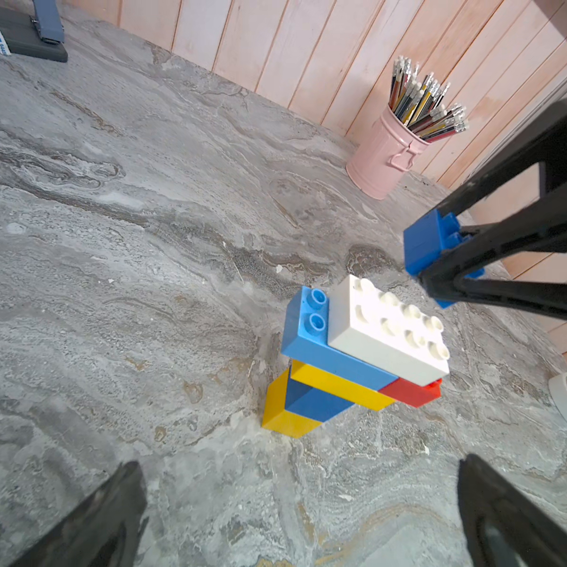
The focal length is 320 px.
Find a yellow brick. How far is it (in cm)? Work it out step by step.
Location: (305, 373)
Endpoints: (292, 368), (387, 405)
Apparent size = √((387 - 292)² + (405 - 368)²) = 102 px
True size ≈ 5.6 cm
Depth = focal length × true size / apparent size = 320 × 5.6 / 102 = 17.6 cm
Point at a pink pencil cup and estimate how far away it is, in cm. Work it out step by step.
Location: (387, 154)
Endpoints: (364, 140), (404, 173)
Apparent size = √((404 - 364)² + (173 - 140)²) = 52 px
True size ≈ 8.1 cm
Depth = focal length × true size / apparent size = 320 × 8.1 / 52 = 49.8 cm
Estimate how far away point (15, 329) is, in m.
0.193
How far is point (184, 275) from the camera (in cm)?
27.3
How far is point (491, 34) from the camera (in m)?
0.576
